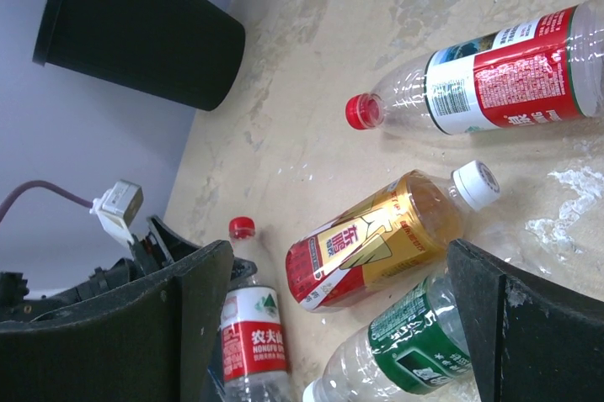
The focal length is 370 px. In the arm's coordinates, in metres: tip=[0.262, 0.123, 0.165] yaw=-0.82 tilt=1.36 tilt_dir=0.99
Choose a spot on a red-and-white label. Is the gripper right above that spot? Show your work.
Red-and-white label: at (253, 336)
Where the gripper would land: (505, 282)
Offset right in the picture ≈ -0.244 m
Offset up in the picture ≈ -0.032 m
Picture right, in the arm's axes = (cos(yaw), sin(yaw)) = (cos(-0.82), sin(-0.82)) = (0.682, -0.731)
Picture up, in the arm's axes = (-sin(yaw), cos(yaw)) = (0.731, 0.682)
Move = offset right · picture right + offset up · picture up = -0.244 · (0.682, -0.731) + (-0.032) · (0.731, 0.682) = (-0.190, 0.157) m
Target = tip + move = (0.262, 0.123) + (-0.190, 0.157) = (0.072, 0.280) m
Distance to move = √((-0.190)² + 0.157²) = 0.246 m
Lined up (within 0.02 m)? 0.246 ≥ 0.02, so no
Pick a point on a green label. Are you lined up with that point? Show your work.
Green label: at (421, 361)
Where the gripper would land: (505, 282)
Offset right in the picture ≈ -0.033 m
Offset up in the picture ≈ -0.049 m
Picture right, in the arm's axes = (cos(yaw), sin(yaw)) = (cos(-0.82), sin(-0.82)) = (0.682, -0.731)
Picture up, in the arm's axes = (-sin(yaw), cos(yaw)) = (0.731, 0.682)
Move = offset right · picture right + offset up · picture up = -0.033 · (0.682, -0.731) + (-0.049) · (0.731, 0.682) = (-0.058, -0.009) m
Target = tip + move = (0.262, 0.123) + (-0.058, -0.009) = (0.204, 0.114) m
Distance to move = √((-0.058)² + (-0.009)²) = 0.059 m
Lined up (within 0.02 m)? 0.059 ≥ 0.02, so no
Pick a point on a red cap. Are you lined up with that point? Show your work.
Red cap: at (364, 117)
Where the gripper would land: (505, 282)
Offset right in the picture ≈ -0.083 m
Offset up in the picture ≈ 0.151 m
Picture right, in the arm's axes = (cos(yaw), sin(yaw)) = (cos(-0.82), sin(-0.82)) = (0.682, -0.731)
Picture up, in the arm's axes = (-sin(yaw), cos(yaw)) = (0.731, 0.682)
Move = offset right · picture right + offset up · picture up = -0.083 · (0.682, -0.731) + 0.151 · (0.731, 0.682) = (0.054, 0.164) m
Target = tip + move = (0.262, 0.123) + (0.054, 0.164) = (0.316, 0.287) m
Distance to move = √(0.054² + 0.164²) = 0.173 m
Lined up (within 0.02 m)? 0.173 ≥ 0.02, so no
